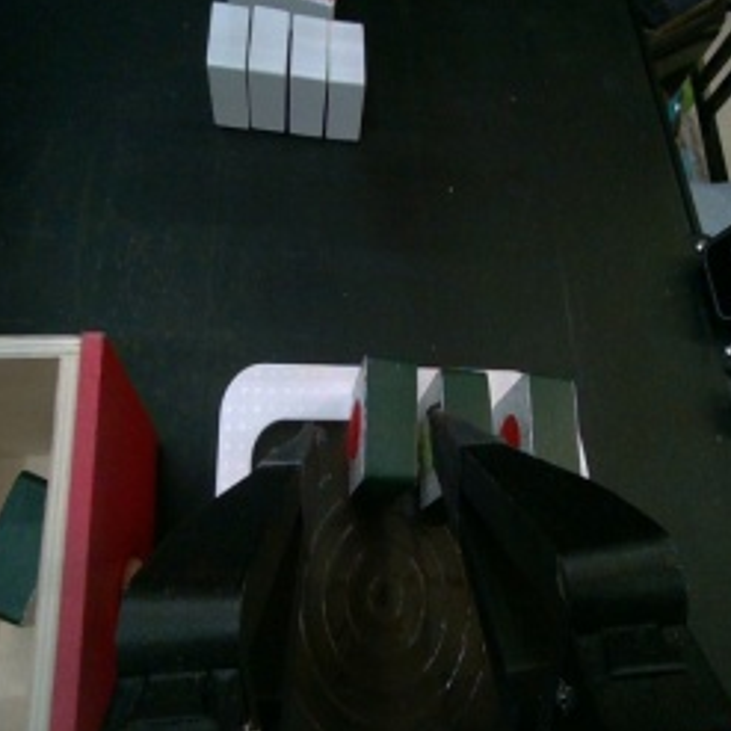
[request] Please tell me the depth of the stove at (261, 406) as seen from the camera. Report lengths in mm. Tell me briefly.
[reply] 210 mm from the camera.
[request] Camera-to-surface at (217, 356) range, in mm? Tell me briefly.
[reply] Roughly 251 mm from the viewpoint.
[request] Compute the depth of the surface at (646, 492) in camera coordinates. Report lengths in mm. Tell me briefly.
[reply] Roughly 267 mm from the viewpoint.
